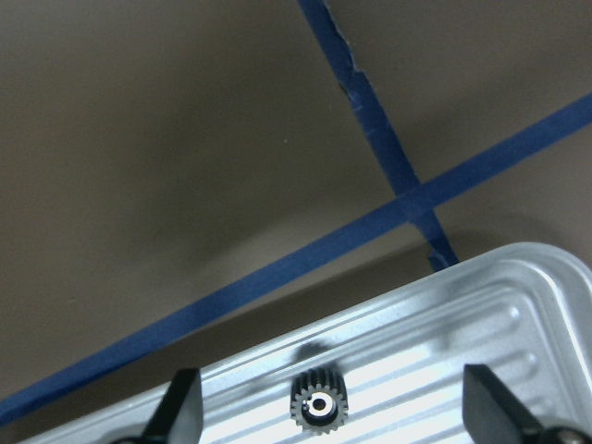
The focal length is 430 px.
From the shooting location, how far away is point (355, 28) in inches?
6.10

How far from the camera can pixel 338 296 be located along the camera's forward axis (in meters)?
0.165

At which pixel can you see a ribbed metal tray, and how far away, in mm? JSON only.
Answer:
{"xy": [503, 306], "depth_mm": 162}

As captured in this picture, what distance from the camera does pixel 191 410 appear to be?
5.19 inches

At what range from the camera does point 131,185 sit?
164mm

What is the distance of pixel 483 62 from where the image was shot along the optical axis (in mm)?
154

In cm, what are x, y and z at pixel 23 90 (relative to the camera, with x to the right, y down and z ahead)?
(-10.7, -4.9, 16.3)

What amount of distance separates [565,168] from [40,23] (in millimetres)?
203

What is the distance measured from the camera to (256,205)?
0.163 metres

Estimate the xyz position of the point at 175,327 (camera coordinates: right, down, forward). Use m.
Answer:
(-0.050, 0.043, 0.169)

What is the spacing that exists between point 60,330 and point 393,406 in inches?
5.36

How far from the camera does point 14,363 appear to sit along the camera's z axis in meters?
0.174

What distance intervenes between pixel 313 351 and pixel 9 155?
0.140 meters

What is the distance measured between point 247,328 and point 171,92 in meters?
0.095

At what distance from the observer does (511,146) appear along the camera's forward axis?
0.512ft
